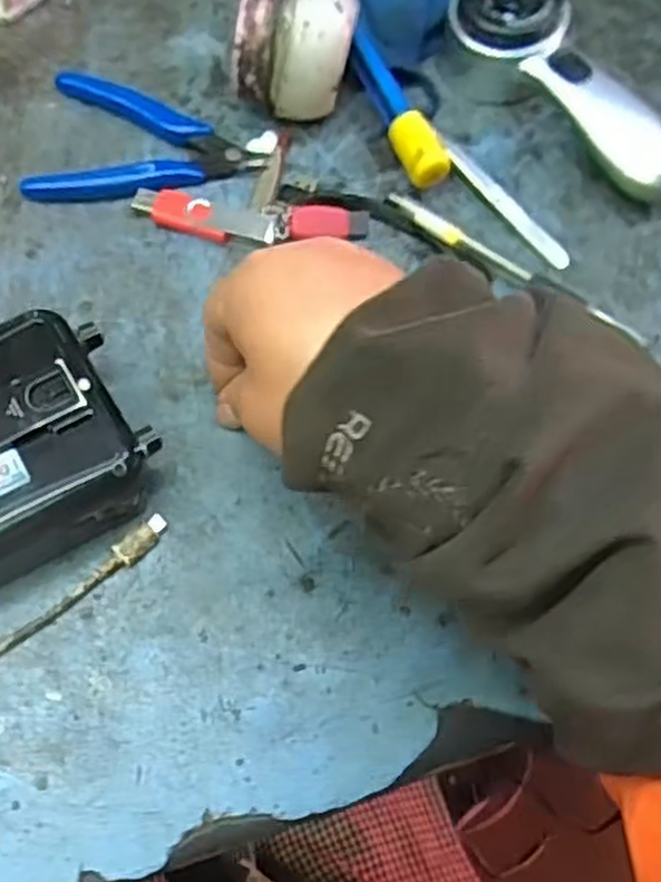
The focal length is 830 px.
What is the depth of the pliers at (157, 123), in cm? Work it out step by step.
Opposite edges: (55, 76), (273, 147)
Actual size parallel to the image plane ≈ 12.0 cm
Apparent size = √((273 - 55)² + (147 - 76)²) = 229 px
Distance = focal length · actual size / apparent size = 830 · 12.0 / 229 = 43.5 cm
